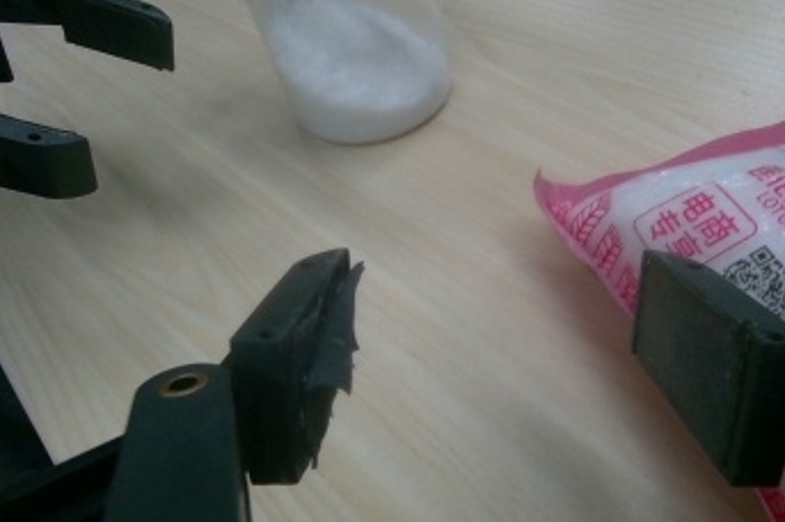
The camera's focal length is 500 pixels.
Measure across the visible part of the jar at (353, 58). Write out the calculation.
Real size ~ 7.5 cm
Endpoints: (273, 58), (447, 58)
Size in pixels = 447 - 273 = 174 px
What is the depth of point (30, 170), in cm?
14.7
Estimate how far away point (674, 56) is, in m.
0.24
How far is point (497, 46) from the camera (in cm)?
26.8
